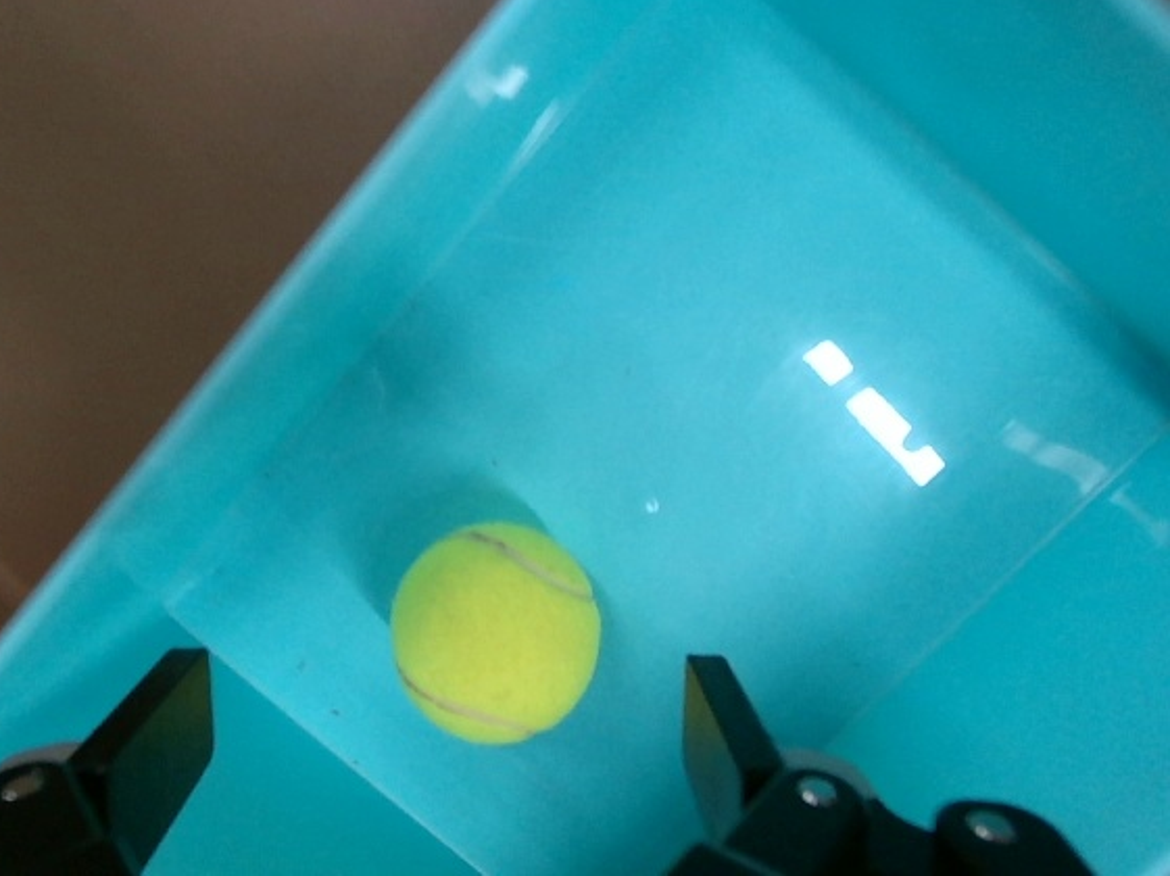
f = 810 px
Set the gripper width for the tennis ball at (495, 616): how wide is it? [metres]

0.061 metres.

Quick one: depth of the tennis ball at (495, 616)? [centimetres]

22.6 centimetres.

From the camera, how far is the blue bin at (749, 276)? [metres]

0.264 metres.

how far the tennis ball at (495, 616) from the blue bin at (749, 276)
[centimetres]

13.5 centimetres.

